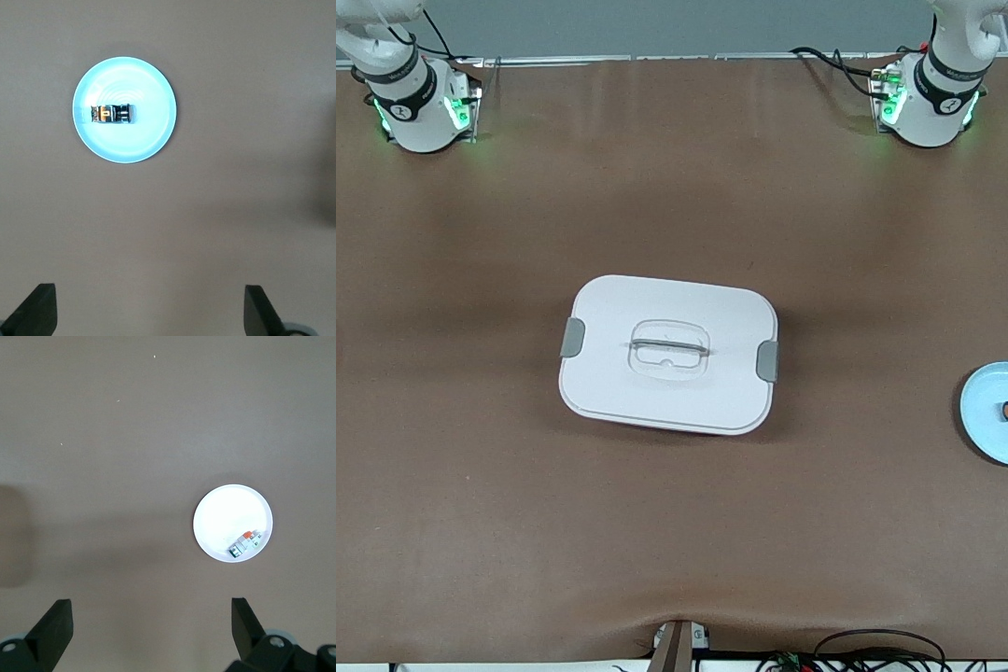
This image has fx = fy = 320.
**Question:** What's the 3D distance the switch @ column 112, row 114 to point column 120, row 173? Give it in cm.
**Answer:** 11.3 cm

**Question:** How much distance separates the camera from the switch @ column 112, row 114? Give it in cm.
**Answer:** 56.9 cm

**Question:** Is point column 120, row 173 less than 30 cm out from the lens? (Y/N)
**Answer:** N

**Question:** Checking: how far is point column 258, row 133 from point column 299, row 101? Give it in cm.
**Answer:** 9.0 cm

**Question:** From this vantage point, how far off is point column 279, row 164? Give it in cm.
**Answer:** 59.8 cm

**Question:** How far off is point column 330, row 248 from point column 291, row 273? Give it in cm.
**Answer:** 9.0 cm

